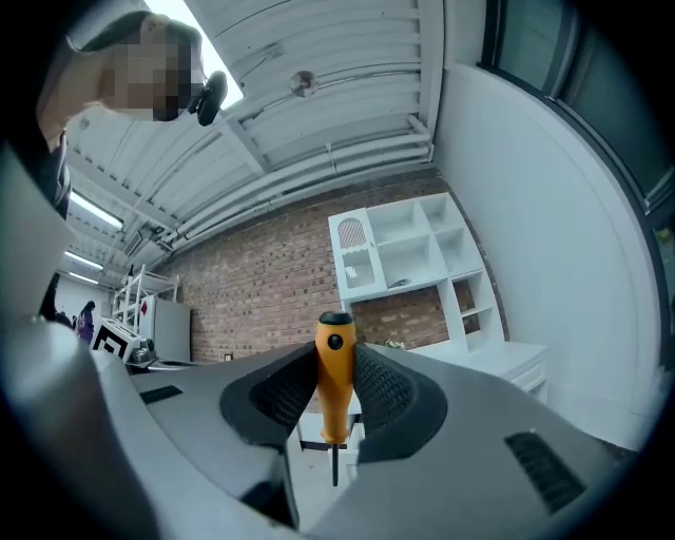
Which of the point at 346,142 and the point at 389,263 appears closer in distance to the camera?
the point at 389,263

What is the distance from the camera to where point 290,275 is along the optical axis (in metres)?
1.516

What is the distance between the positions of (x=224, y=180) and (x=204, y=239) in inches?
41.56

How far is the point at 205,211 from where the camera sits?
62.98 inches

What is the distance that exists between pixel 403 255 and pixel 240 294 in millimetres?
1689

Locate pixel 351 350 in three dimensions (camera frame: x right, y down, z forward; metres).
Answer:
(0.010, 0.057, 0.102)

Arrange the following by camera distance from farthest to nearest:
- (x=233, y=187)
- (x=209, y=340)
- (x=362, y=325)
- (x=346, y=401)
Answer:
(x=233, y=187)
(x=209, y=340)
(x=362, y=325)
(x=346, y=401)

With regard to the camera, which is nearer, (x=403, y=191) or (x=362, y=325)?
(x=362, y=325)

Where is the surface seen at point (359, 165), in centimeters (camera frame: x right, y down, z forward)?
(22.5, -103.2, 142.7)

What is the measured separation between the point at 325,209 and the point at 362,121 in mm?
1056

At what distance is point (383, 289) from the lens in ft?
3.152

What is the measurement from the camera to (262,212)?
191.4 cm

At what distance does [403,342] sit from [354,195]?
150.5cm

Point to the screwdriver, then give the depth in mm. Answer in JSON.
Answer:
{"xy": [336, 364], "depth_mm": 99}

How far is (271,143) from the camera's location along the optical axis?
142.2 centimetres

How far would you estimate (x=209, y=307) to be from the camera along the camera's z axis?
1652 millimetres

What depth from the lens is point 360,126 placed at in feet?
4.501

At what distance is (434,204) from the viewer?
1.140 metres
